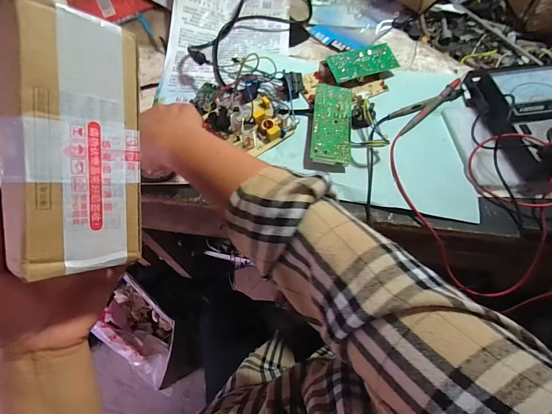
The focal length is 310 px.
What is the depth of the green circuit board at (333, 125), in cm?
44.8
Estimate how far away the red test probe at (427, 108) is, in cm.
45.7
